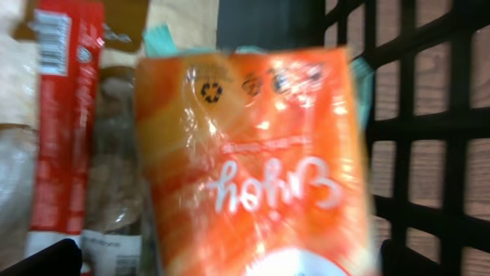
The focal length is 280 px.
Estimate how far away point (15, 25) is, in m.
0.15
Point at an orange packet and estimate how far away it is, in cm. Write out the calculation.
Position in the image: (251, 141)
Opposite edges: (152, 192), (365, 176)
Span in the image = √((365 − 152)² + (192 − 176)²) = 214 px
Actual span ≈ 5.1 cm
Distance from the camera = focal length × actual span ÷ span in the image = 280 × 5.1 ÷ 214 = 6.7 cm
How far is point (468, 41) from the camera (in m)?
0.10
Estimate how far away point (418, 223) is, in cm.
11.0
